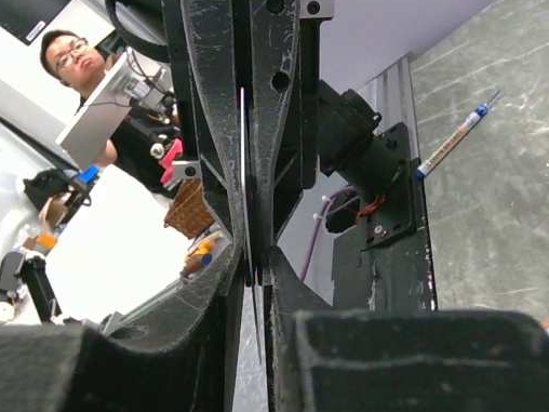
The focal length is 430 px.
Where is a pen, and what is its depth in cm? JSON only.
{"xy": [426, 169], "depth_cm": 47.7}
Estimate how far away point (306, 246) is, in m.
0.580
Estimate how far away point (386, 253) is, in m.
0.449
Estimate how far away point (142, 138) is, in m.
1.449
